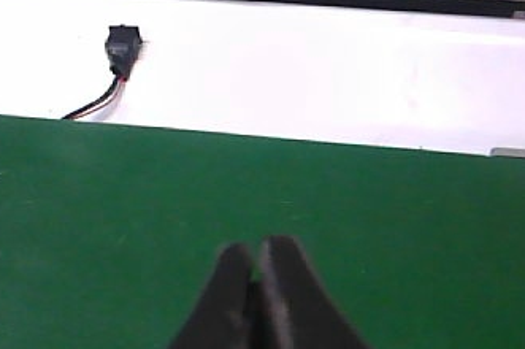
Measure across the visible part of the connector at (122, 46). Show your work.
True size ≈ 3.4 cm
Opposite edges: (114, 74), (129, 25)
Apparent size = √((129 − 114)² + (74 − 25)²) = 51 px
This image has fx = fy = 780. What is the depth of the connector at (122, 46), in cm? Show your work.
Distance from the camera = focal length × true size / apparent size = 780 × 3.4 / 51 = 52.0 cm
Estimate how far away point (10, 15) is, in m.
0.558
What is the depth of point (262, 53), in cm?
51.4
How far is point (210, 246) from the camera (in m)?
0.338
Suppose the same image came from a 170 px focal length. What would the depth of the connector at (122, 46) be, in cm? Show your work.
Distance from the camera = focal length × true size / apparent size = 170 × 3.4 / 51 = 11.3 cm
